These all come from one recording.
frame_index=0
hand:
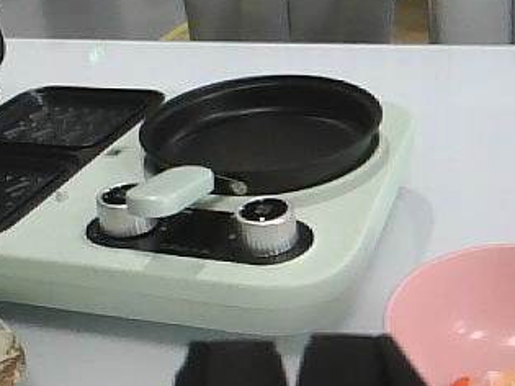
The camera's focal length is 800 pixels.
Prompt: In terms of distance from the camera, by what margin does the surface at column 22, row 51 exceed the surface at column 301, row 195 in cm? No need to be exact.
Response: 55 cm.

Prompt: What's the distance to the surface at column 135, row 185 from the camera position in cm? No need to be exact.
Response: 46 cm.

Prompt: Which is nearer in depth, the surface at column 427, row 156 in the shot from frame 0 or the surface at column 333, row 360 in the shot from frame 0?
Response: The surface at column 333, row 360 in the shot from frame 0.

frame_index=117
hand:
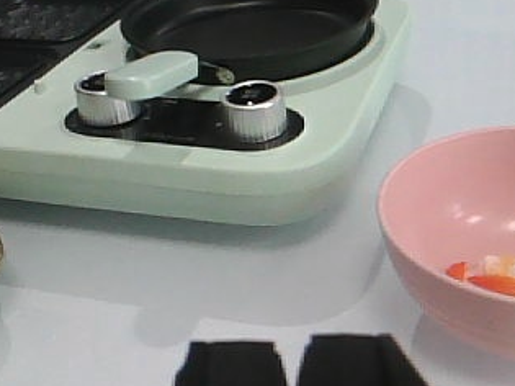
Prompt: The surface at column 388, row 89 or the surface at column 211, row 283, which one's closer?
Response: The surface at column 211, row 283.

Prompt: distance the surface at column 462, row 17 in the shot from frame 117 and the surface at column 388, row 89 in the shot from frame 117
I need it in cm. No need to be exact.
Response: 23 cm.

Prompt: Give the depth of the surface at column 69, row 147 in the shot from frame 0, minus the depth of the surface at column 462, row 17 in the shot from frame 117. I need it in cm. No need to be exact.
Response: -10 cm.

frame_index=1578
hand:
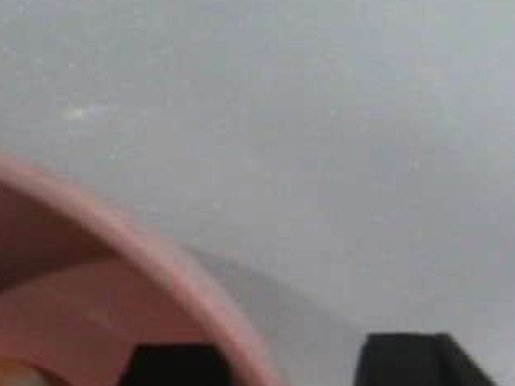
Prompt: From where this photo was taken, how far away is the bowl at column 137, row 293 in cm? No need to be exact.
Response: 15 cm.

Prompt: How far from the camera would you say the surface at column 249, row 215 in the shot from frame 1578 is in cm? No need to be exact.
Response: 15 cm.

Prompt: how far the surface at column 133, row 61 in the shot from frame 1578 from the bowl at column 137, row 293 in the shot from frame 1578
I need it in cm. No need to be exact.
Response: 4 cm.

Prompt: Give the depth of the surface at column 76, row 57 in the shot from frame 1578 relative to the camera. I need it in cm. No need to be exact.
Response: 15 cm.

